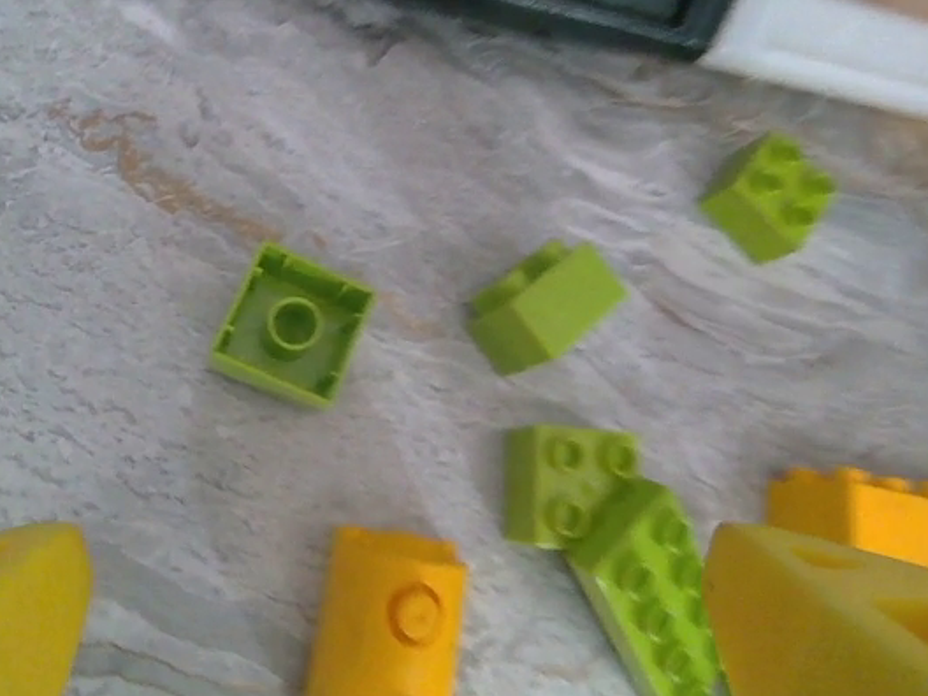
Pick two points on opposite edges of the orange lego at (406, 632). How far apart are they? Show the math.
True span: about 3.4 cm
Edges: (318, 624), (460, 638)
Apparent span = sqrt((460 - 318)^2 + (638 - 624)^2) = 143 px
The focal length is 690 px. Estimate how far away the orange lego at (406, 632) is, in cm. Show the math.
Distance = focal length * true span / apparent span = 690 * 3.4 / 143 = 16.4 cm
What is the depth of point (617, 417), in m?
0.214
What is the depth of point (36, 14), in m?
0.192
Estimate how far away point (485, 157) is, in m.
0.223
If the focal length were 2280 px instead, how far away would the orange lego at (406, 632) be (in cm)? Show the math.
Distance = focal length * true span / apparent span = 2280 * 3.4 / 143 = 54.2 cm
